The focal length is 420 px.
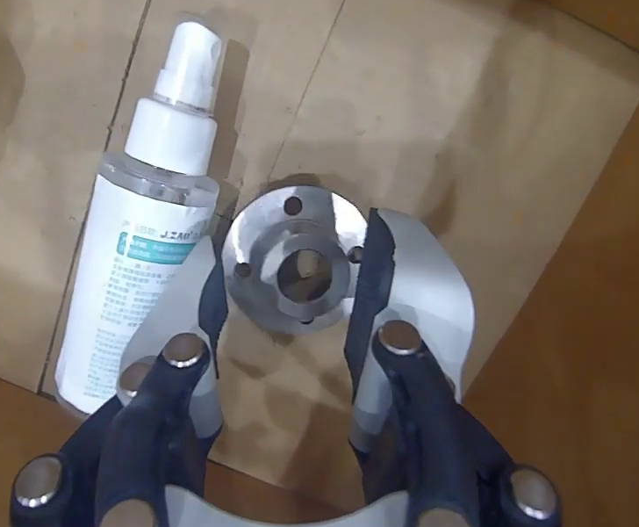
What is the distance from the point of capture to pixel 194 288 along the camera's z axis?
4.21 inches

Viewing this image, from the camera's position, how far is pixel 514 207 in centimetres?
15.7

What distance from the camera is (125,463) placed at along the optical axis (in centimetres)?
6.6

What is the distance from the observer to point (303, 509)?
19.4 centimetres

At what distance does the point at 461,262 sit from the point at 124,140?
0.135 m

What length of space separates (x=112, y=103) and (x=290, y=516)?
0.186 meters

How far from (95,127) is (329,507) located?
19.4cm

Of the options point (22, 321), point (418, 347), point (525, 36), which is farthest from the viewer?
point (22, 321)

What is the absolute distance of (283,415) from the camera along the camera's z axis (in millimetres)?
187

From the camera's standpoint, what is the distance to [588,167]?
15.2 centimetres

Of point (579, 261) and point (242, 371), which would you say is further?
point (242, 371)

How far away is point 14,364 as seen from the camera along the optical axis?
17.8cm

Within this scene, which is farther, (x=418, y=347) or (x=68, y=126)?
(x=68, y=126)

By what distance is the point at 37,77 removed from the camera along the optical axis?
0.143 metres

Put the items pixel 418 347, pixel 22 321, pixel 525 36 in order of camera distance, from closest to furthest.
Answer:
pixel 418 347
pixel 525 36
pixel 22 321

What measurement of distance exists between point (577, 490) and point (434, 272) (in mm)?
75

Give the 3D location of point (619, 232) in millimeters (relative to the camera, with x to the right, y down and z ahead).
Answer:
(96, -10, 136)

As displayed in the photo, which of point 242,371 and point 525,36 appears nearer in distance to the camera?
point 525,36

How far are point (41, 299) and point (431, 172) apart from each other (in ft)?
0.542

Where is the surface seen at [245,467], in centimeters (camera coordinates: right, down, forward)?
(-3.6, 9.5, 19.6)

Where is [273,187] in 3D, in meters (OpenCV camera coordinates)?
(-0.019, -0.028, 0.156)

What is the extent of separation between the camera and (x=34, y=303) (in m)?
0.170

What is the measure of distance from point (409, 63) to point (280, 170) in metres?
0.058
